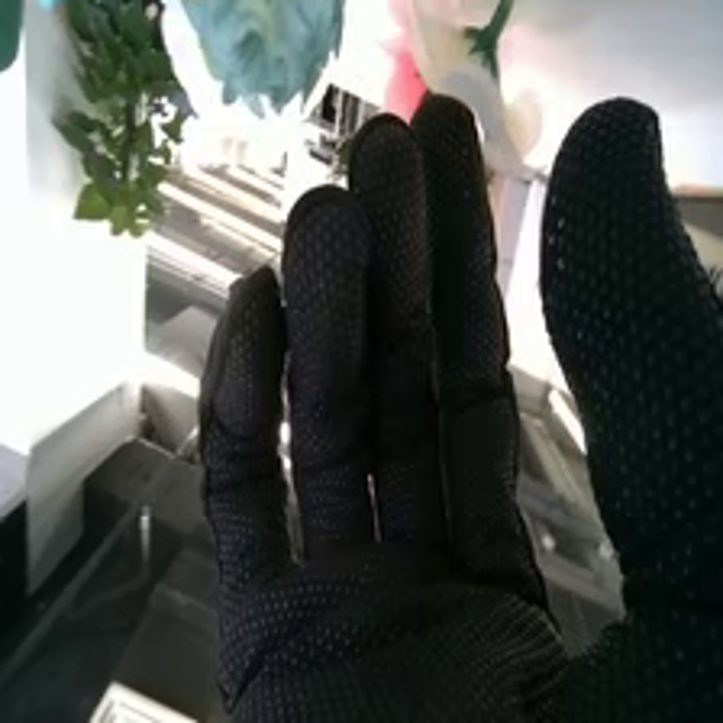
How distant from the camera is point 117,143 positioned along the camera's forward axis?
2413mm

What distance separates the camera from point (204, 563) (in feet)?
8.437

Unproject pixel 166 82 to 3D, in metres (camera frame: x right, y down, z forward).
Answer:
(-1.364, -1.058, 2.474)

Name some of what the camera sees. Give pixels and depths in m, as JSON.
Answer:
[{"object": "pale teal bloom", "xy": [269, 40], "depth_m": 0.100}]

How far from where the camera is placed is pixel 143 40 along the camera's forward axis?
229.2 cm

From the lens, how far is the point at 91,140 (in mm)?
2363

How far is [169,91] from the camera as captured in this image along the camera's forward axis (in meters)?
2.518

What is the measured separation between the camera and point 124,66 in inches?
89.75

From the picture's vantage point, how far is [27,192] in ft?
7.233

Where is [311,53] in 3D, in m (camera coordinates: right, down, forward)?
(-0.016, -0.049, 0.105)

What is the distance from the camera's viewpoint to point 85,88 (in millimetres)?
2248
